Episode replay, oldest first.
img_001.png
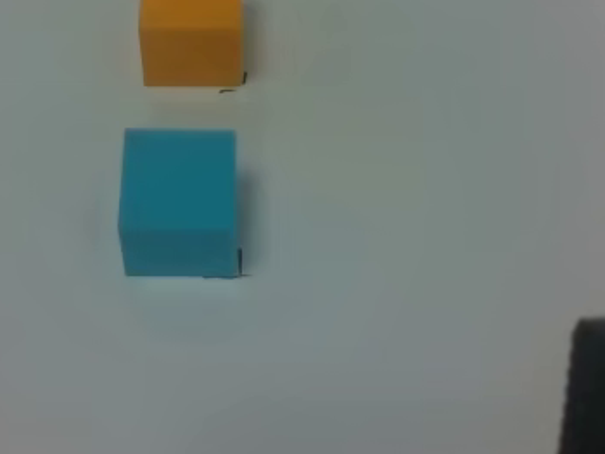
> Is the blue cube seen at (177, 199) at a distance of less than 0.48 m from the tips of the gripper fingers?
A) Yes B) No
A
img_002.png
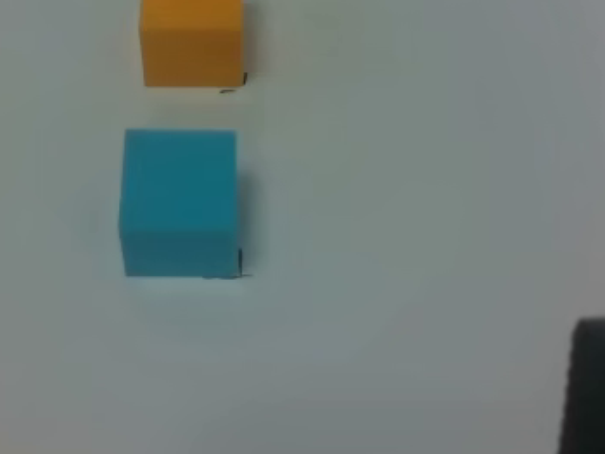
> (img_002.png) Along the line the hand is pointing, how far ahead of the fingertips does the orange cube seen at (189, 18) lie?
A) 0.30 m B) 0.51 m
A
